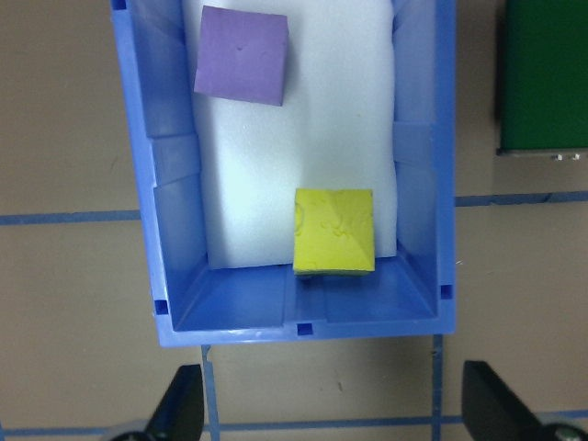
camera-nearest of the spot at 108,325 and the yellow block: the yellow block
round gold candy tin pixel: no round gold candy tin in view
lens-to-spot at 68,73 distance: 39.3 centimeters
